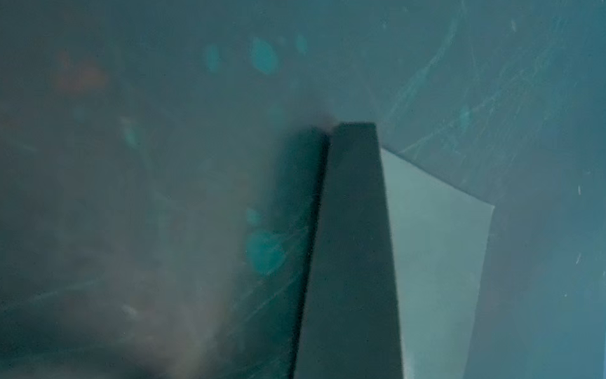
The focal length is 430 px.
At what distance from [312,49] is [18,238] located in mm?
81

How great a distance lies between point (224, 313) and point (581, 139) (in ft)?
0.827

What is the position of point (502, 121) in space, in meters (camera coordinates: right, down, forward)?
(0.088, -0.026, 0.194)

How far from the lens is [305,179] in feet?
0.405

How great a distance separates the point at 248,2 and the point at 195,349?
78 mm

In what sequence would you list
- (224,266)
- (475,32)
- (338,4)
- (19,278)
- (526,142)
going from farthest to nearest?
(526,142) > (475,32) > (338,4) > (224,266) > (19,278)

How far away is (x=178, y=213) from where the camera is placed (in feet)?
0.326

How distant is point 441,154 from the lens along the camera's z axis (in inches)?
6.49

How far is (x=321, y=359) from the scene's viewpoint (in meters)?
0.116

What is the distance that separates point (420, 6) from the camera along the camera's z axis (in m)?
0.151

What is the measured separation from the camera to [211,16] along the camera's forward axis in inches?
4.12

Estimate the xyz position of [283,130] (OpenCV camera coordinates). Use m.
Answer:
(-0.005, -0.013, 0.117)

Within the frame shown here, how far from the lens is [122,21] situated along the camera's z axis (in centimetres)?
9.3

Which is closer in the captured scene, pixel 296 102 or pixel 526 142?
pixel 296 102

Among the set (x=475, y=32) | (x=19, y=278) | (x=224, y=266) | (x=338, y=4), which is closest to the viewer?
(x=19, y=278)

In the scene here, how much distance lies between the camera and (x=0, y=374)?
0.254 ft

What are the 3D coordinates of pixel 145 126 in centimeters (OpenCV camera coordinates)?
(-3.3, -1.1, 9.5)

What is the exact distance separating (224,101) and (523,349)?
22.8cm

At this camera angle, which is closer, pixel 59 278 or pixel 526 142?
pixel 59 278

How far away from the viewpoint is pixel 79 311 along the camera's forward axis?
86 millimetres

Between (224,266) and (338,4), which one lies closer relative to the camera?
(224,266)

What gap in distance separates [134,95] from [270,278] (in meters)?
0.052

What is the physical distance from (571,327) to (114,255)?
0.322 metres
